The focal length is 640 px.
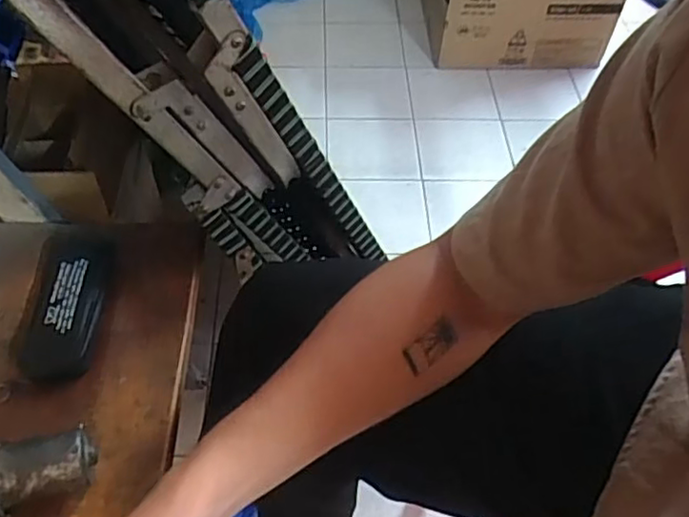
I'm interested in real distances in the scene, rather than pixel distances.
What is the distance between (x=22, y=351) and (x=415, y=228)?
2.701ft

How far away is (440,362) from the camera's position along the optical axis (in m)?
0.418

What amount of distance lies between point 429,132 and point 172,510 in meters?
1.166

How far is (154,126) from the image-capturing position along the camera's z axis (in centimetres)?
51.1

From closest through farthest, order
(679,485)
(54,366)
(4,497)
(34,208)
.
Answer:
(679,485) → (4,497) → (54,366) → (34,208)

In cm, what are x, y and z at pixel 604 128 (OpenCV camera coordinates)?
(12.3, -6.2, 31.2)

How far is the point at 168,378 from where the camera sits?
0.601m

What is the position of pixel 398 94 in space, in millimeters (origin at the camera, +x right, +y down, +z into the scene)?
(123, -374, 1478)

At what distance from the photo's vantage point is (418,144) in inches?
54.23

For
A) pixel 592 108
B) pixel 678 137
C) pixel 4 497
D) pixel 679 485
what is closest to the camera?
pixel 678 137

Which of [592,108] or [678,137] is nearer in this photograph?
[678,137]

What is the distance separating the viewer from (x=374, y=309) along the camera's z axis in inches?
16.48

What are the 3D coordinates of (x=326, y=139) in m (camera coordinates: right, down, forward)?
(-0.039, -0.255, 1.378)

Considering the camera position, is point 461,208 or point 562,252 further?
point 461,208

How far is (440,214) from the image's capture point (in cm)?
128.5

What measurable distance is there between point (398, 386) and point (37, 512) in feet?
1.091

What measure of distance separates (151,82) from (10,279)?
0.973 feet

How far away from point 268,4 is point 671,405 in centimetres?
152.5

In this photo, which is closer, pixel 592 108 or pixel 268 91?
pixel 592 108

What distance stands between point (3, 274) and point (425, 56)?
45.89 inches

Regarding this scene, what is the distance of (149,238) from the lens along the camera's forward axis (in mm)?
705

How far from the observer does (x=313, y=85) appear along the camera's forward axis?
1520 mm

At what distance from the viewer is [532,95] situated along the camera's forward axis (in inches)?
56.60
